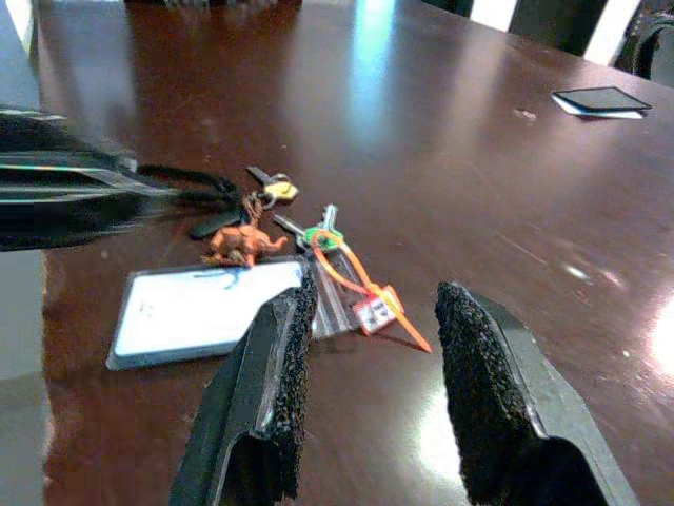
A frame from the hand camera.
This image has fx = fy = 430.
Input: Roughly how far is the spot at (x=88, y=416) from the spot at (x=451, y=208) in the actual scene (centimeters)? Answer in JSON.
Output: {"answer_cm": 22.7}
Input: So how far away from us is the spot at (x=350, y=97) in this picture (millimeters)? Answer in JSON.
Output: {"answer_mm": 444}
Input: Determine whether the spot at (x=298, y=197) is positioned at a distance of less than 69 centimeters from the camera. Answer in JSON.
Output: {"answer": true}
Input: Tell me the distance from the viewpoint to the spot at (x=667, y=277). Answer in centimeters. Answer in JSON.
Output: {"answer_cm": 24.4}
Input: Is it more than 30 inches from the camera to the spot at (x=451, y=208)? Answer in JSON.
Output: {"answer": false}
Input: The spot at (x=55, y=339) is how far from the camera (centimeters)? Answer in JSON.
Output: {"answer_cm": 17.8}
